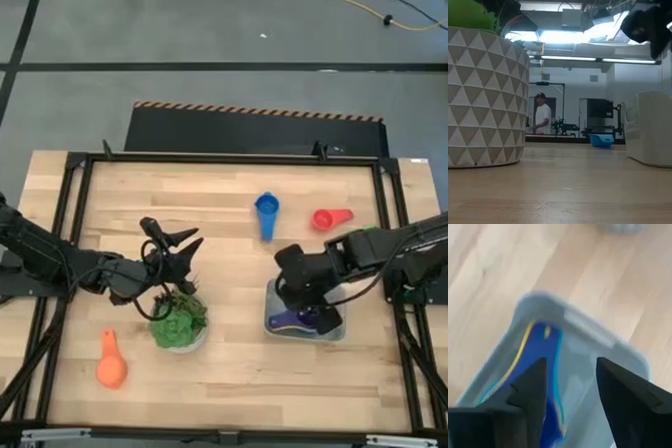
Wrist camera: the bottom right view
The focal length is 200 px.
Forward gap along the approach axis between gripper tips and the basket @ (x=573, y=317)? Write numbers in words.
Nine centimetres.
